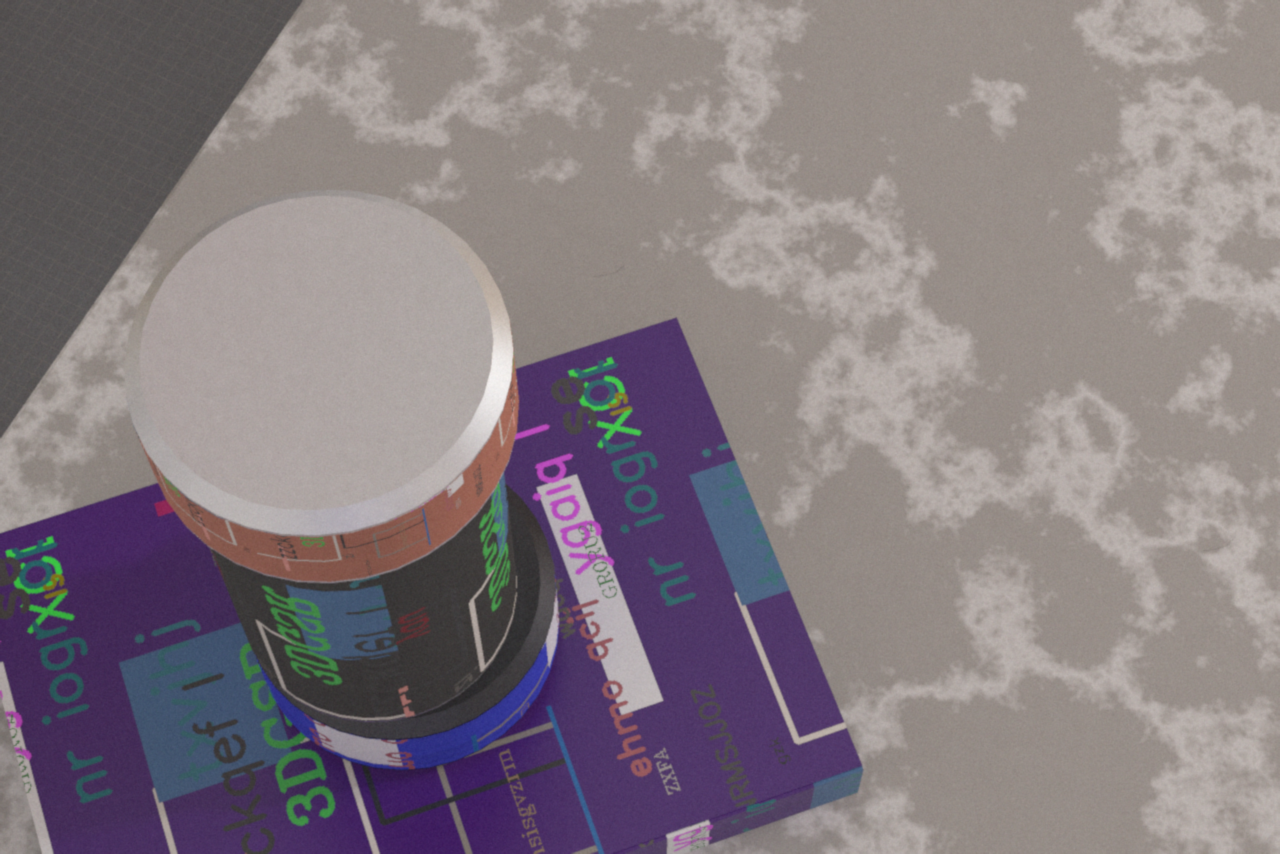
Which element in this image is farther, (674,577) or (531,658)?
(674,577)

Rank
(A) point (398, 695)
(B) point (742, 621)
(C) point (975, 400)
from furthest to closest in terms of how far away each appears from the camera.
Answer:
(C) point (975, 400) > (B) point (742, 621) > (A) point (398, 695)

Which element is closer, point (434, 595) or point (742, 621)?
point (434, 595)

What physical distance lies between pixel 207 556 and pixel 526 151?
175 mm

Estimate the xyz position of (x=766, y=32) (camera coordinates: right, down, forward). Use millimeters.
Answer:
(42, -130, 818)

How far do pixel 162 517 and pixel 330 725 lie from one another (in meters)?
0.098

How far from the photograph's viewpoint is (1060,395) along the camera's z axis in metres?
0.760

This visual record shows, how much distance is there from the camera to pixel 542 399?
2.414 feet

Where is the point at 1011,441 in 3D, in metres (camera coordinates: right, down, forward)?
(0.113, 0.004, 0.754)

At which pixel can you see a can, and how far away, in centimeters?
[324, 385], 53.6 centimeters

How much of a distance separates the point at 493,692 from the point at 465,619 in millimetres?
51

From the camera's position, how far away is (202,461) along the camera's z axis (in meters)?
0.529

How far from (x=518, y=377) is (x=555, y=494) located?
1.57 inches

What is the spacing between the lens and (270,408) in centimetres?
53.4

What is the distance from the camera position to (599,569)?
71.2cm

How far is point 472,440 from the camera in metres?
0.533

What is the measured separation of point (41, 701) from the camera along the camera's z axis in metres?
0.695

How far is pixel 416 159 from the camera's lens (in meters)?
0.797
